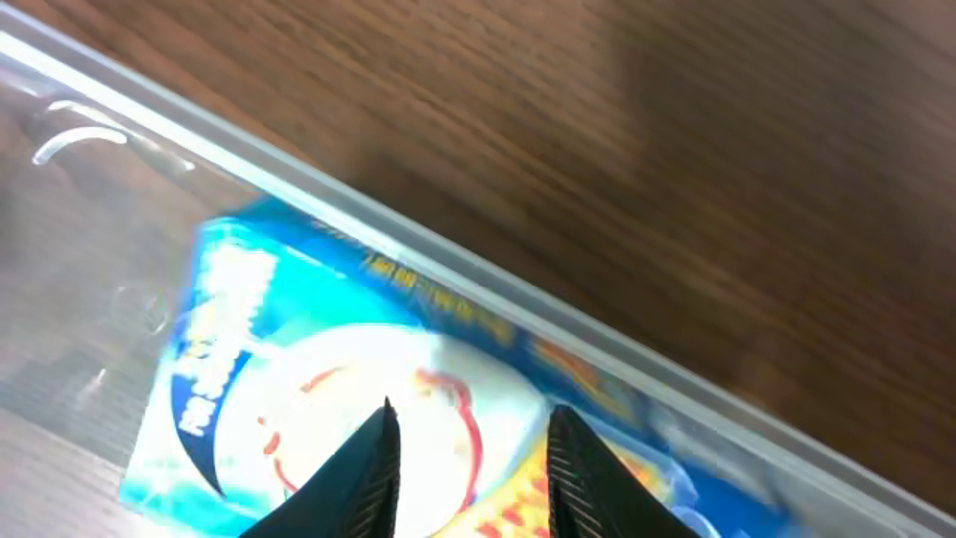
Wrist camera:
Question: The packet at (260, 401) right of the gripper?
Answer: no

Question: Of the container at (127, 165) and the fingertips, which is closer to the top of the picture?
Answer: the container at (127, 165)

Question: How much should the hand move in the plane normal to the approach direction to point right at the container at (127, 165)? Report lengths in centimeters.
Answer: left: 12.4, up: 3.3

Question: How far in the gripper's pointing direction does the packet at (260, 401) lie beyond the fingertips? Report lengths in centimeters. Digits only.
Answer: 1.7

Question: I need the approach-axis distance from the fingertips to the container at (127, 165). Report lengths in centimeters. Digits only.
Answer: 9.8

